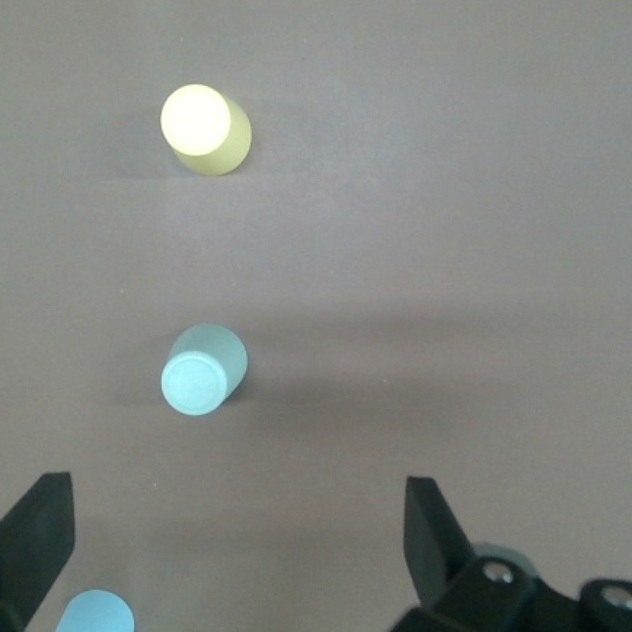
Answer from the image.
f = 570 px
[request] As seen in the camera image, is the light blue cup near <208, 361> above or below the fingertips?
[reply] Above
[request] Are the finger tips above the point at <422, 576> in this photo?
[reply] Yes
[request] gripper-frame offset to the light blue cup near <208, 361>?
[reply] 47 mm left, 40 mm down and 304 mm forward
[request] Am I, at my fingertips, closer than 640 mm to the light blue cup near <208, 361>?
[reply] Yes
